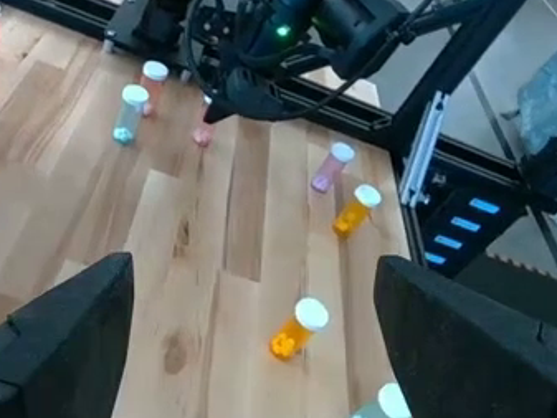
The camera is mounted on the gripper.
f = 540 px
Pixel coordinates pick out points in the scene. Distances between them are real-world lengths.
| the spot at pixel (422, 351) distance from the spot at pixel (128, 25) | 67.9 centimetres |
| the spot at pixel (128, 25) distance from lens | 67.8 centimetres |
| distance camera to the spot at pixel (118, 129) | 56.4 centimetres |
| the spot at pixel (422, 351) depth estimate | 9.3 centimetres |
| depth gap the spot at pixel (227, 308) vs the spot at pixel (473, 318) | 40.0 centimetres |
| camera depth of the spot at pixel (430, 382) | 9.0 centimetres |
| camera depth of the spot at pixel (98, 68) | 63.4 centimetres |
